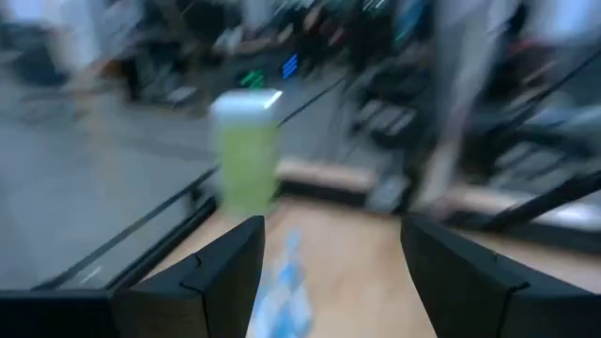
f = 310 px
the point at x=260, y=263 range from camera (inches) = 3.9
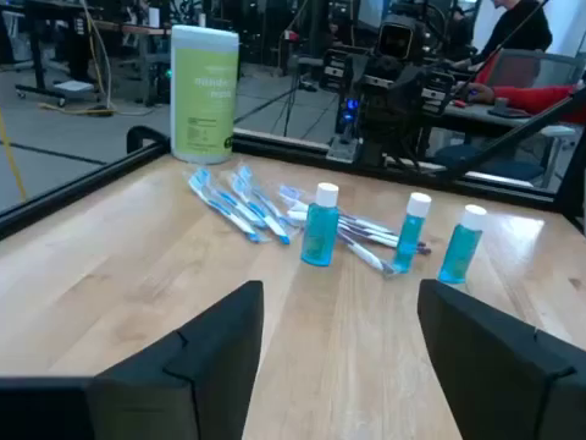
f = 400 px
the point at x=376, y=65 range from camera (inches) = 21.7
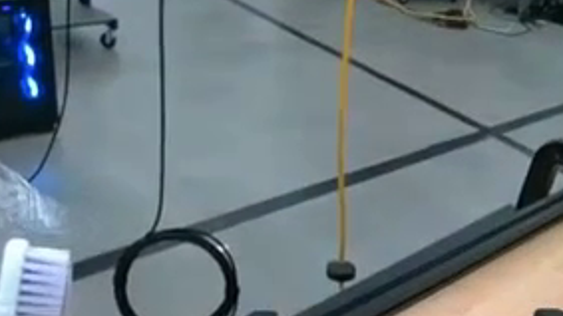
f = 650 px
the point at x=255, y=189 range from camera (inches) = 85.5
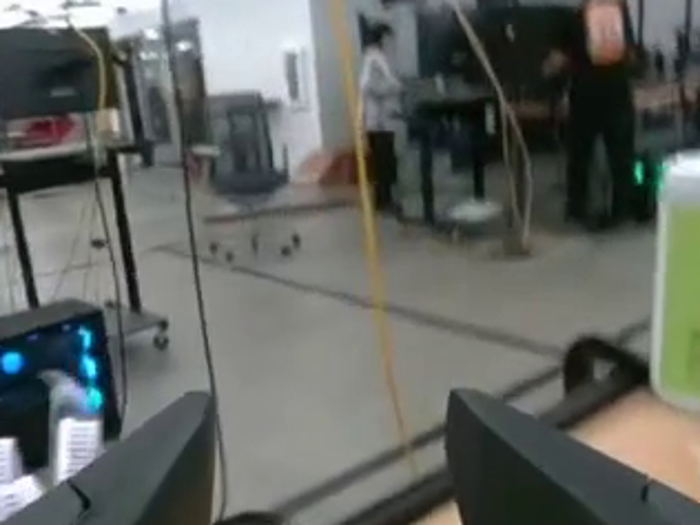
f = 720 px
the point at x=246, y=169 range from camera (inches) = 213.0
